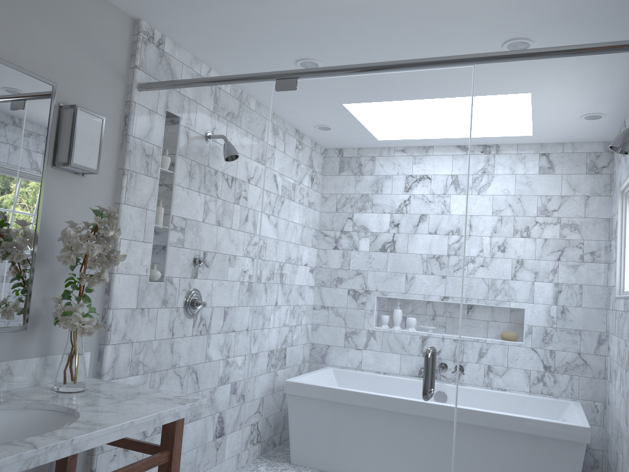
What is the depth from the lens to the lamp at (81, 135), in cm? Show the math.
Opposite edges: (81, 107), (73, 173)
Real span across the view ~ 27.6 cm
Span in pixels = sqrt((81 - 73)**2 + (173 - 107)**2) = 66 px
Focal length ~ 540 px
Depth = focal length * real span / span in pixels = 540 * 27.6 / 66 = 225.8 cm
